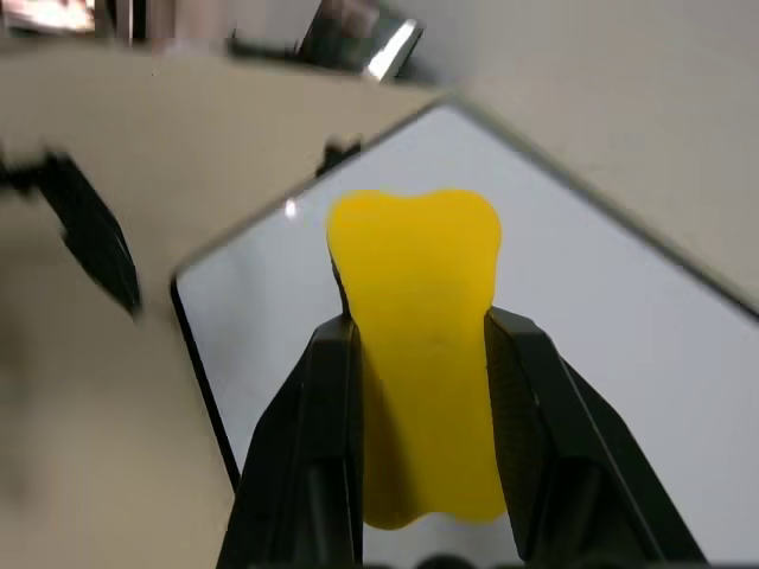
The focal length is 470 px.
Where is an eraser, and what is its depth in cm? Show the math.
Position in the image: (416, 344)
Edge pixels: (411, 196), (436, 511)
Apparent size = sqrt((436 - 411)**2 + (511 - 196)**2) = 316 px
Real size ~ 6.5 cm
Depth = focal length * real size / apparent size = 470 * 6.5 / 316 = 9.7 cm
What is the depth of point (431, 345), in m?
0.094
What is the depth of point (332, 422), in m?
0.066
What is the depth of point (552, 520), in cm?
6.7
